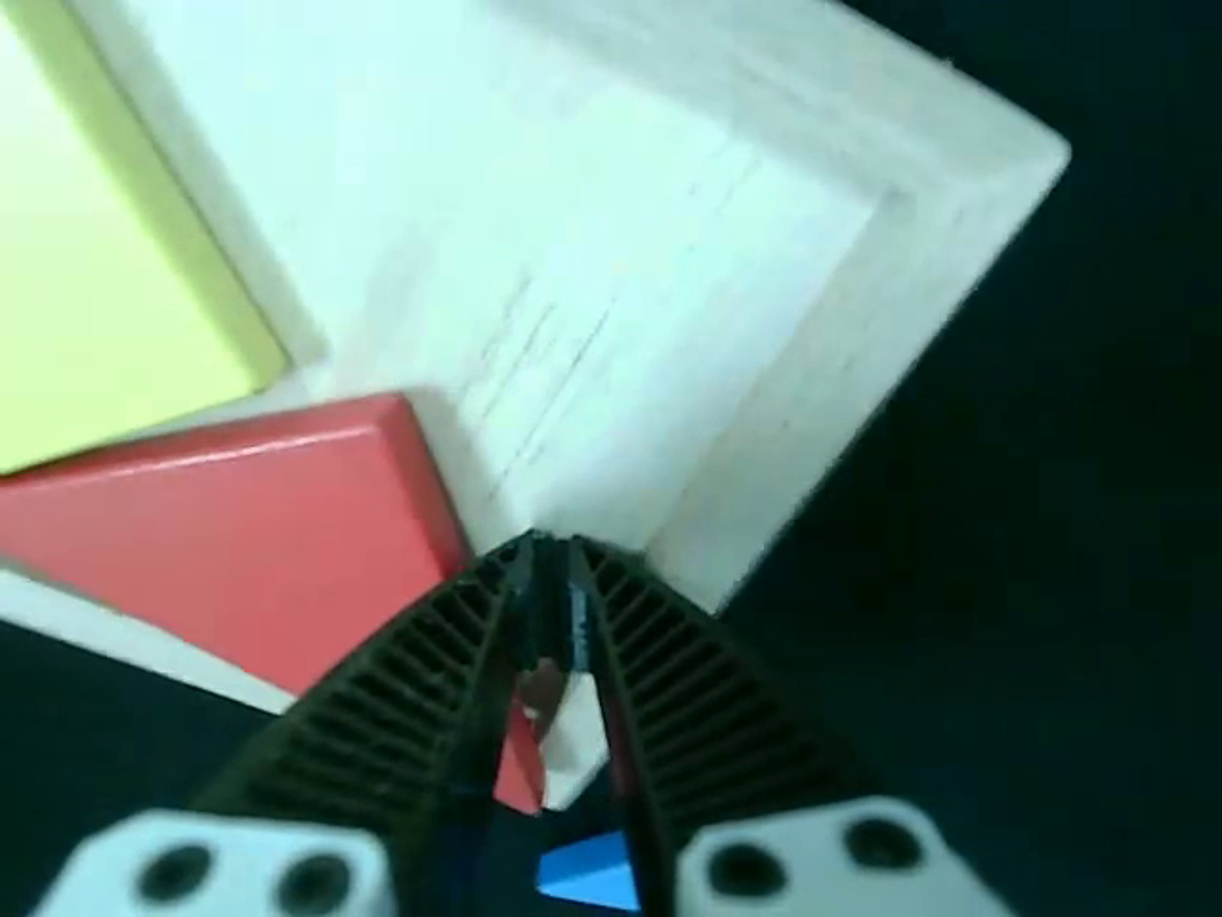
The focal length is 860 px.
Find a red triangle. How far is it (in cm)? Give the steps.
Location: (251, 554)
Opposite edges: (86, 593), (453, 519)
Apparent size = sqrt((453 - 86)**2 + (593 - 519)**2) = 374 px
Real size ~ 5.9 cm
Depth = focal length * real size / apparent size = 860 * 5.9 / 374 = 13.6 cm
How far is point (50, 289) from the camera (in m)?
0.105
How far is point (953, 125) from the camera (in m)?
0.093
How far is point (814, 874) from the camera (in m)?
0.073
